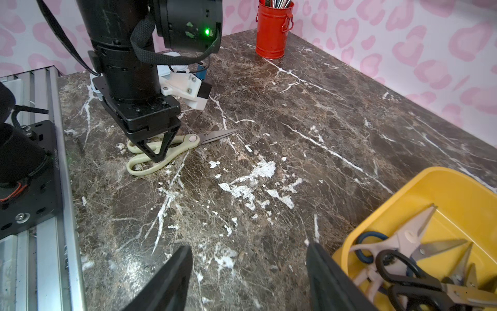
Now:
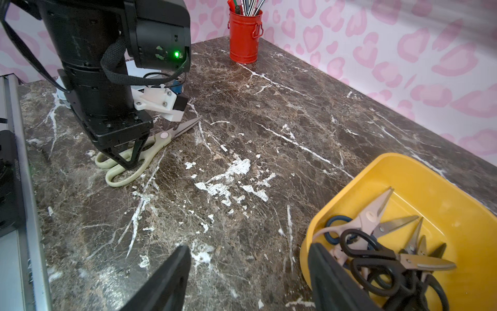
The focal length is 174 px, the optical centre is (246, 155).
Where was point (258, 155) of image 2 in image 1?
[283, 158]
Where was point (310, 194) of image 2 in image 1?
[340, 205]
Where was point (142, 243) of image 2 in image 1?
[167, 241]
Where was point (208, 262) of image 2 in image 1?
[231, 267]
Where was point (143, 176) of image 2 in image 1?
[168, 173]
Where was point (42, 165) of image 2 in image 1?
[77, 155]
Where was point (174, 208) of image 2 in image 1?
[198, 207]
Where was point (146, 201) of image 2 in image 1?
[172, 198]
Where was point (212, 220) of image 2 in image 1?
[236, 223]
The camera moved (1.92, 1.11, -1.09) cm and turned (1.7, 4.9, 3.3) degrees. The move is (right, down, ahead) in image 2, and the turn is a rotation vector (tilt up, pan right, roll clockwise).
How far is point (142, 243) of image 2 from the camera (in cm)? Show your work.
Match in image 1: (167, 241)
Lens distortion: small, but non-square pixels can throw off triangulation
Depth ≈ 22.9 cm
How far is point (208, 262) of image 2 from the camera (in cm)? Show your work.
Match in image 1: (231, 267)
Lens distortion: small, but non-square pixels can throw off triangulation
Depth ≈ 22.2 cm
